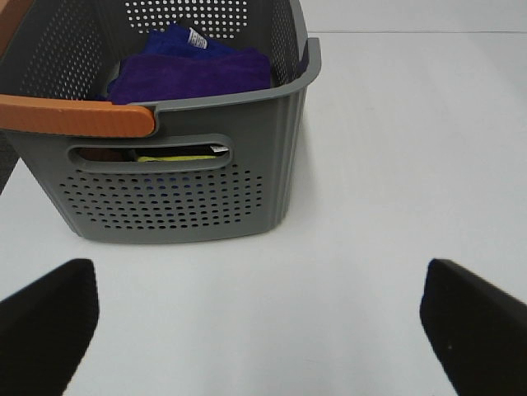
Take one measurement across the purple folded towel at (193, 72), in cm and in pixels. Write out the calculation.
Actual size ≈ 18.6 cm
Edges: (115, 80), (269, 66)
Size in the image = √((269 - 115)² + (80 - 66)²) = 155 px
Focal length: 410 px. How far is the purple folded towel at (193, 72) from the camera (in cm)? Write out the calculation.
Depth = focal length × actual size / size in the image = 410 × 18.6 / 155 = 49.2 cm
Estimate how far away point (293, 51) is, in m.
0.38
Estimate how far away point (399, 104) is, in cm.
55.4
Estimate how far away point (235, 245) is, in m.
0.41
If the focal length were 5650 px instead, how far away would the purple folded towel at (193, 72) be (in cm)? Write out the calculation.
Depth = focal length × actual size / size in the image = 5650 × 18.6 / 155 = 678.0 cm
